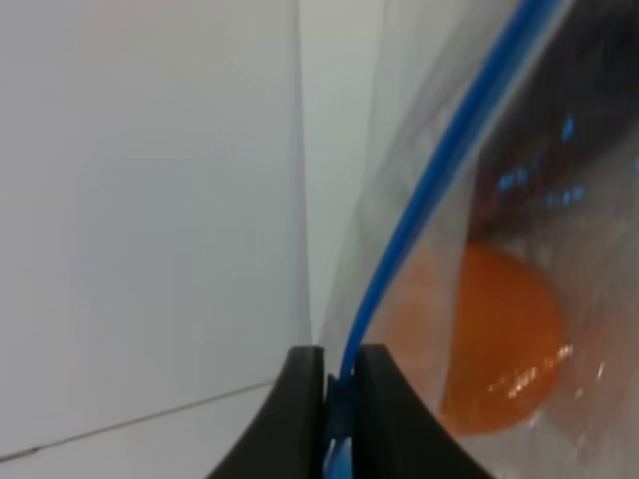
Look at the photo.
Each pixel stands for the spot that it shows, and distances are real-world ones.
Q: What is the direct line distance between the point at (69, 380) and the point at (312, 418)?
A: About 37.5 cm
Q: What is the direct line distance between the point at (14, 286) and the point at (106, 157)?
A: About 10.3 cm
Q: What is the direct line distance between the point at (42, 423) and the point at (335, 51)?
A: About 31.8 cm
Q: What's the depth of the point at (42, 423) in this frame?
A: About 42.2 cm
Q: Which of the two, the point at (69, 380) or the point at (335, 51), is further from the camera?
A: The point at (69, 380)
